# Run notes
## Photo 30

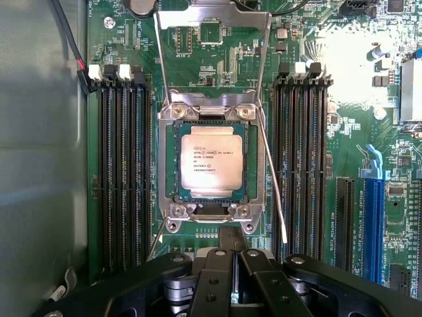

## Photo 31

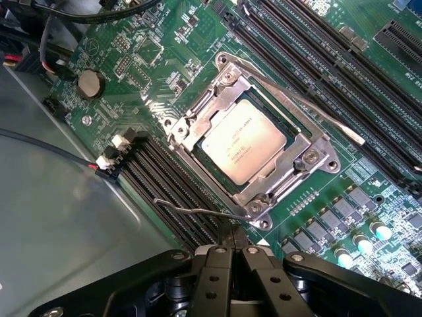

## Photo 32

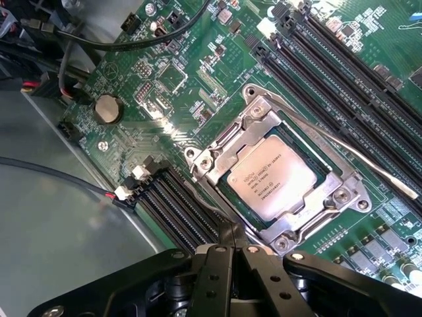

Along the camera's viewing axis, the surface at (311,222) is 15 cm out.
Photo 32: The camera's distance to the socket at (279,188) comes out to 16 cm.
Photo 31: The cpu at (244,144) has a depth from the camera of 16 cm.
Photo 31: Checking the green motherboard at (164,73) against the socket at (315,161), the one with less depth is the socket.
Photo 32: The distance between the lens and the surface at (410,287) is 15 cm.
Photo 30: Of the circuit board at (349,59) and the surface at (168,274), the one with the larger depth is the circuit board at (349,59).
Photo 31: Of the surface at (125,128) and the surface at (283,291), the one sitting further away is the surface at (125,128).
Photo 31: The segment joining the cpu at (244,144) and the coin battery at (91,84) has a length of 12 cm.
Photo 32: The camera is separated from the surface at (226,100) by 17 cm.
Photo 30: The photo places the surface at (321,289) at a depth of 10 cm.
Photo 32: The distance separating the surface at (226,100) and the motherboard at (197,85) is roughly 2 cm.
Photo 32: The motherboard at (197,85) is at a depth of 17 cm.
